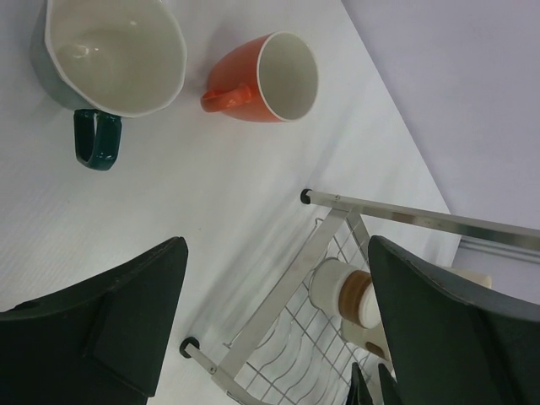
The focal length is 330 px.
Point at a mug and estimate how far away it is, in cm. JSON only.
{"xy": [116, 51], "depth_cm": 27.2}
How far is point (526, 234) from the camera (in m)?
0.287
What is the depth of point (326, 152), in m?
0.518
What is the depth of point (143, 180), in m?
0.329
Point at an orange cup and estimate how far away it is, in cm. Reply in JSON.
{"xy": [259, 92], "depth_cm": 28.7}
